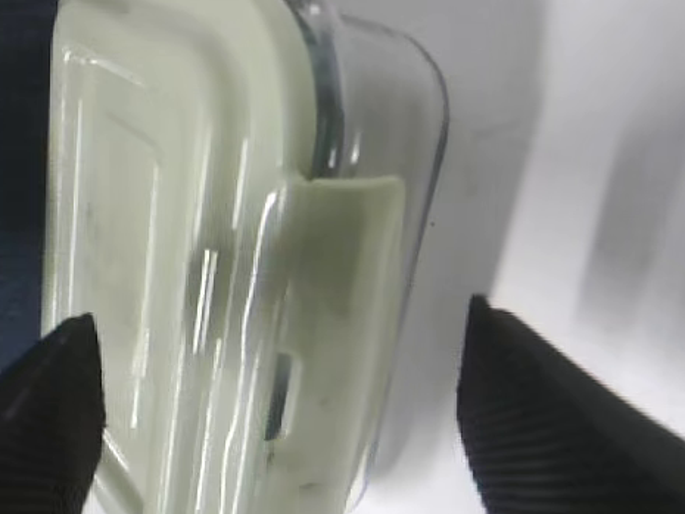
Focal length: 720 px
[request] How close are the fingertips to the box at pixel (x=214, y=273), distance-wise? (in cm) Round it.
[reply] 2 centimeters
